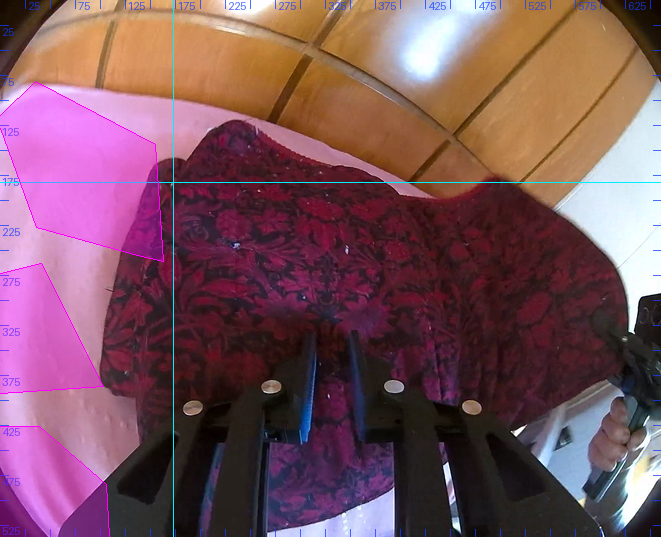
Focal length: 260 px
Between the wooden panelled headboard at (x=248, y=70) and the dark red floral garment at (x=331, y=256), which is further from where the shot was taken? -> The wooden panelled headboard is deeper.
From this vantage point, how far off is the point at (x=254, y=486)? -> The depth is 3.8 cm.
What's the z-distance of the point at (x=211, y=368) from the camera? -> That's 9.3 cm.
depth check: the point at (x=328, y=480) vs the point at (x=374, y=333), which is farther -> The point at (x=374, y=333) is the farther one.
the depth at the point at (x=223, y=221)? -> It's roughly 13.7 cm from the lens.
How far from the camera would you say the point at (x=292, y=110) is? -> That's 41.3 cm.
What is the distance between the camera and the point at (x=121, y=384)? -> Maybe 7.9 cm.
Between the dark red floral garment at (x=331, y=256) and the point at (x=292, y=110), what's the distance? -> About 39.0 cm apart.
